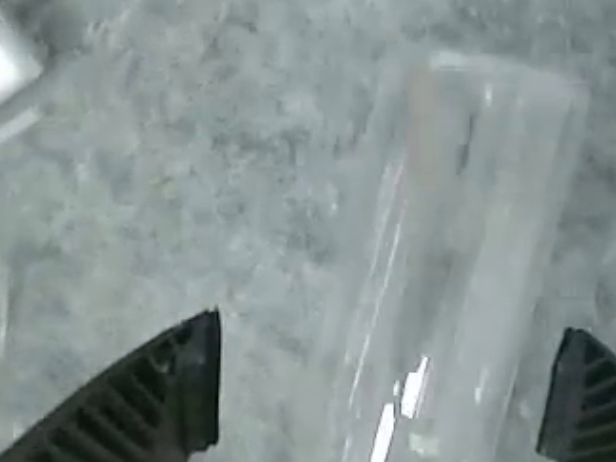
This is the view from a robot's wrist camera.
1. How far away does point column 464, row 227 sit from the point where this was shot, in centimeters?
19.9
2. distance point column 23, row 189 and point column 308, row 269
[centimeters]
6.6
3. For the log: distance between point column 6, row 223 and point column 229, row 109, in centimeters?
5.6
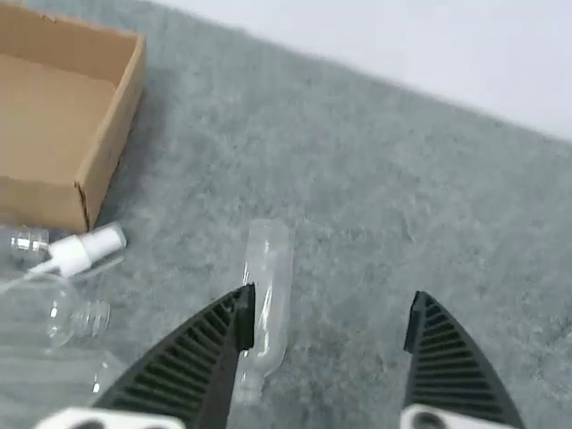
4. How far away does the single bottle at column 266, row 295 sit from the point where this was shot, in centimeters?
28.5
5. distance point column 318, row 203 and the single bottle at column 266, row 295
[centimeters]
9.9
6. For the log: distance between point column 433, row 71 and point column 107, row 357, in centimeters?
44.0
